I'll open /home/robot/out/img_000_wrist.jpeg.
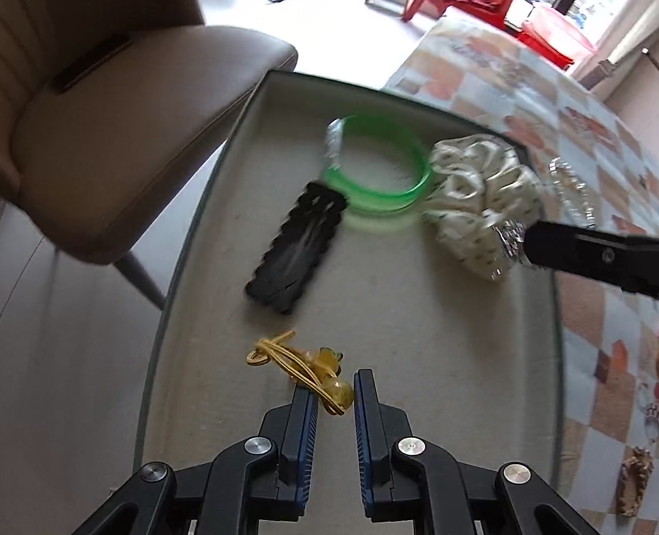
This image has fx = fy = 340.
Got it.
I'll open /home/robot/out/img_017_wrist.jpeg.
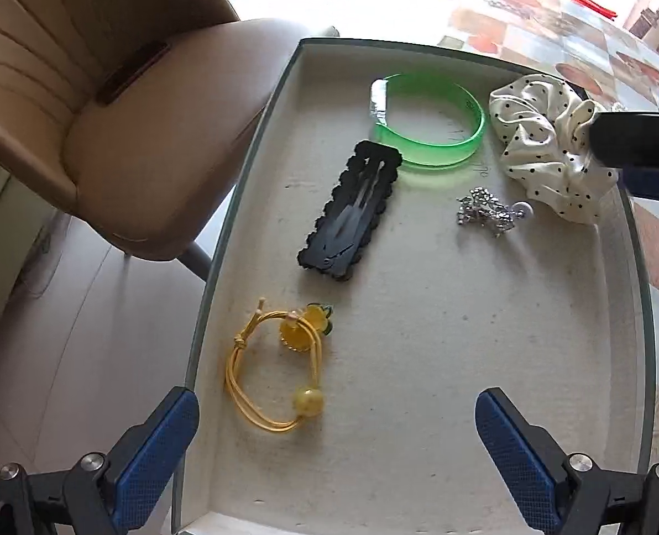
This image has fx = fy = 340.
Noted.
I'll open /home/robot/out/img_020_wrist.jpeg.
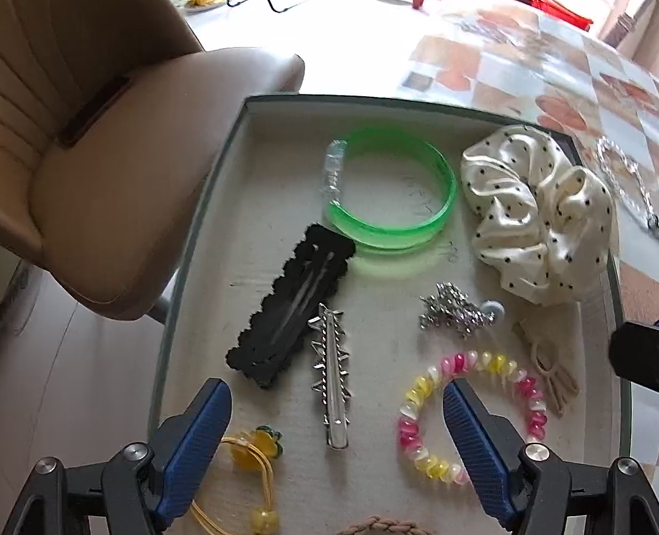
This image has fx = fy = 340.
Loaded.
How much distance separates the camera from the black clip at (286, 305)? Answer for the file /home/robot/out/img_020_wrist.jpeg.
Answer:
6.2 inches
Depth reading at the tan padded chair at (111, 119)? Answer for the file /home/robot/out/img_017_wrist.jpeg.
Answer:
17.4 inches
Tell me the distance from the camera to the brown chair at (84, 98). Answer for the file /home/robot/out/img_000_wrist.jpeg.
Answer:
15.2 inches
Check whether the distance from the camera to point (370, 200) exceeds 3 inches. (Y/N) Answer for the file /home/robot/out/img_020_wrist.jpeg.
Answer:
Y
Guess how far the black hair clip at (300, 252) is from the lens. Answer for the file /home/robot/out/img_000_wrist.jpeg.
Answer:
7.3 inches
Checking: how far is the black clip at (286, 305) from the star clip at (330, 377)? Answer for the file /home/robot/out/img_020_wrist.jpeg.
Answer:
1.5 inches
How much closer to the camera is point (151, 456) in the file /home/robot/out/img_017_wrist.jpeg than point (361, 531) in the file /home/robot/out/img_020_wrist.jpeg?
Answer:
1.7 inches
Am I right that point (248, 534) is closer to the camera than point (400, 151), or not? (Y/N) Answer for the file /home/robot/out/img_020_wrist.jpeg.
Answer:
Y
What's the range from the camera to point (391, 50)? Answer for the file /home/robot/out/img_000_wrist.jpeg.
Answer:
52.1 inches
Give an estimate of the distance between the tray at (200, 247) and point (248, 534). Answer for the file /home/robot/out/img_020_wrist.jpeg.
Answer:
5.5 inches
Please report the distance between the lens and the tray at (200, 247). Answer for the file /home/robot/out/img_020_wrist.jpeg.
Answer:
6.1 inches
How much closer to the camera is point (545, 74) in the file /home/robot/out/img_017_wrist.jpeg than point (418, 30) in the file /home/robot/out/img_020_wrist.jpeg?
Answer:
43.3 inches
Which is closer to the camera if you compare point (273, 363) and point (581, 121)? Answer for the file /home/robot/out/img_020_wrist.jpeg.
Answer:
point (273, 363)
